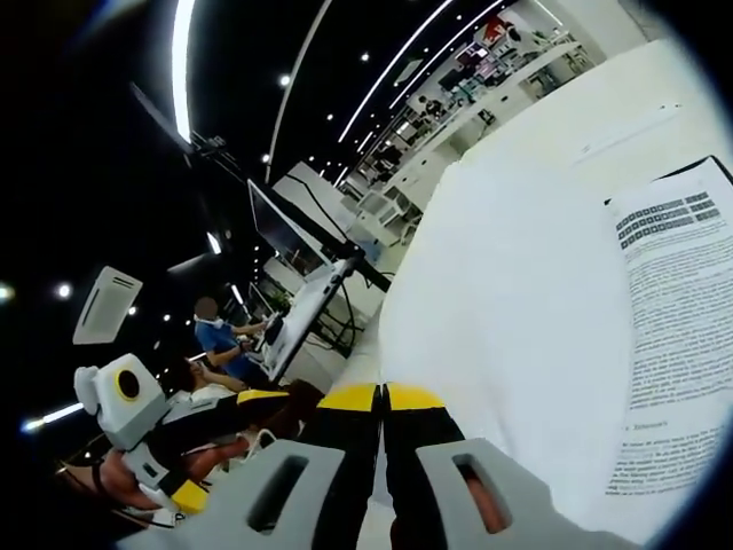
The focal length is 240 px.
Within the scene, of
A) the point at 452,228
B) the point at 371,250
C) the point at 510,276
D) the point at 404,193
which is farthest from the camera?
the point at 371,250

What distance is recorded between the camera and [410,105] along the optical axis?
449.5 centimetres

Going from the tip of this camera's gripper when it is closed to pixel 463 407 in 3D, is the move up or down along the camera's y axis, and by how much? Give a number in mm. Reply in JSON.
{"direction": "down", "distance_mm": 52}

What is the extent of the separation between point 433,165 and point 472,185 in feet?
6.538

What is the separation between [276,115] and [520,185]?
367.1cm

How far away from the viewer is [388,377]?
32.3 centimetres

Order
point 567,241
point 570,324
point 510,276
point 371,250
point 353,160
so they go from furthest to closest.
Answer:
point 353,160, point 371,250, point 510,276, point 567,241, point 570,324

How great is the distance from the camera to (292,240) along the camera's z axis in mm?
477

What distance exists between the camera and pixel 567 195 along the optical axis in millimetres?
232

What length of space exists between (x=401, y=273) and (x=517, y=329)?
390 millimetres

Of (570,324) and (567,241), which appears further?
(567,241)

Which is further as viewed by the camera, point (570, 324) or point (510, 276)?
point (510, 276)

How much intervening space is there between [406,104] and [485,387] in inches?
240.04

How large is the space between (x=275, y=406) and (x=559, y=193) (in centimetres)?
41.2

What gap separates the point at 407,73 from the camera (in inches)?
159.48

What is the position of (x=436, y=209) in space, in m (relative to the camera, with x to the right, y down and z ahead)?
(0.182, -0.212, 0.683)

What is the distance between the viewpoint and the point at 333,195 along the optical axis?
4448 mm

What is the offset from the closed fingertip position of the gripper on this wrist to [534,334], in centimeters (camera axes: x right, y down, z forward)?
(13.3, -1.5, 4.9)

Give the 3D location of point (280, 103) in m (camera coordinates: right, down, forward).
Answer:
(-1.362, -2.514, 2.576)

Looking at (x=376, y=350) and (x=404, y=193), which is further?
(x=404, y=193)

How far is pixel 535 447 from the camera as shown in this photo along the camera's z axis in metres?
0.104

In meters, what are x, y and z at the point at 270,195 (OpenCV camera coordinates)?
(-0.204, -0.166, 0.421)

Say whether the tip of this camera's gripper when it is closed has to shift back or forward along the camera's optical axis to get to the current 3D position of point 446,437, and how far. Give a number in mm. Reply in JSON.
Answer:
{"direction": "back", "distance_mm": 63}

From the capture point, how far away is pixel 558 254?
19.9 centimetres

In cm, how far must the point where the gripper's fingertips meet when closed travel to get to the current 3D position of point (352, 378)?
31.1

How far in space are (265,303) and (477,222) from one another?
3.999 ft

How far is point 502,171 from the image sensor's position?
0.460 metres
